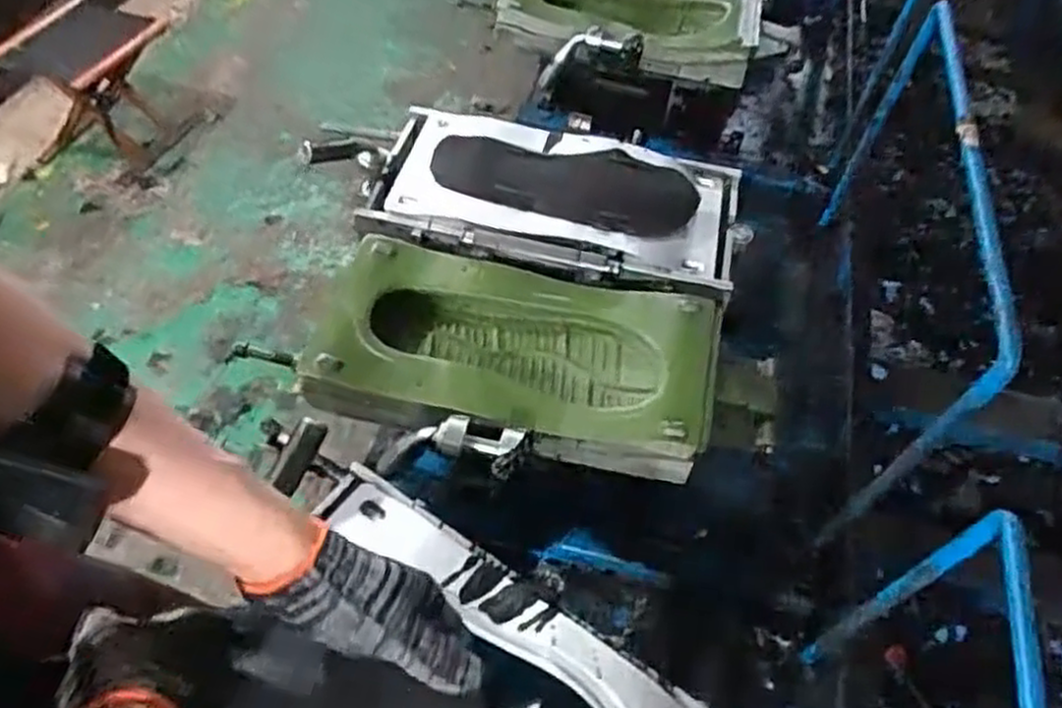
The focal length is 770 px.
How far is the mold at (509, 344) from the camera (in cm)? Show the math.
Opposite edges: (321, 319), (715, 394)
Real size ≈ 37.8 cm
Size in the image = √((715 - 321)² + (394 - 319)²) = 401 px
Depth = focal length · real size / size in the image = 770 · 37.8 / 401 = 72.6 cm
